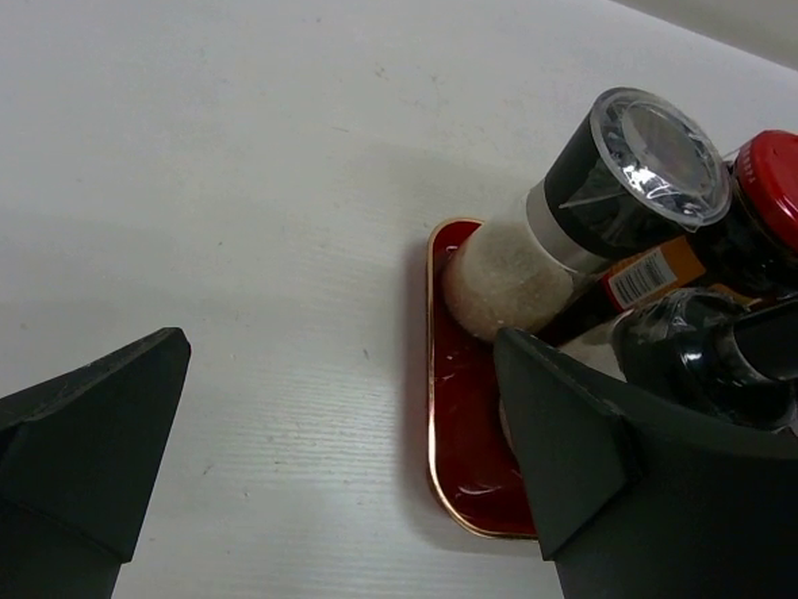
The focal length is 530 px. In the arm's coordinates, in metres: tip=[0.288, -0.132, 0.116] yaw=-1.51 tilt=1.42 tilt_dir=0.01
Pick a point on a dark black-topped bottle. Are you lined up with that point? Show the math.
Dark black-topped bottle: pixel (721, 361)
Spot straight below the gripper: (266, 432)
Error right in the picture ~ 0.129 m
Error up in the picture ~ 0.004 m
Picture right, in the arm's axes = (cos(yaw), sin(yaw)) = (cos(-1.51), sin(-1.51)) = (0.061, -0.998)
Picture up, in the arm's axes = (-sin(yaw), cos(yaw)) = (0.998, 0.061)
Move = error right * picture right + error up * picture up = 0.129 * (0.061, -0.998) + 0.004 * (0.998, 0.061) = (0.012, -0.128) m
Target = tip + move = (0.288, -0.132) + (0.012, -0.128) = (0.300, -0.260) m
Distance to move = sqrt(0.012**2 + (-0.128)**2) = 0.129 m
Lined up (within 0.02 m)? 0.129 >= 0.02, so no
